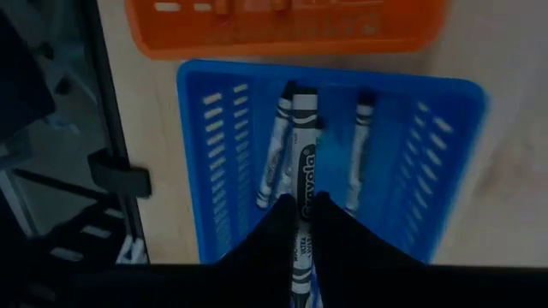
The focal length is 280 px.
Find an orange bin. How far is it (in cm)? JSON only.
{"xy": [183, 29], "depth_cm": 12.3}
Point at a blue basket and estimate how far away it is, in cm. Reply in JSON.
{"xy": [431, 108], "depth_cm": 12.1}
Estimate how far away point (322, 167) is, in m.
0.17
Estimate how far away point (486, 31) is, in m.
0.12
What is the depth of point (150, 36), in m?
0.11
